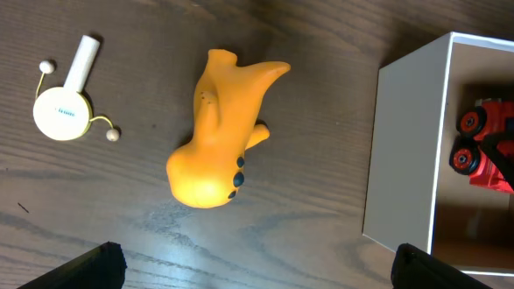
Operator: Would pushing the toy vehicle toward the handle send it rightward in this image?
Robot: No.
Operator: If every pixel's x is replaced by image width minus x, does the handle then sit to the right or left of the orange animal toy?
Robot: Right.
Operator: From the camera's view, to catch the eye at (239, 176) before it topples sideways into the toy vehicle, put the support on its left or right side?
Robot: Right.
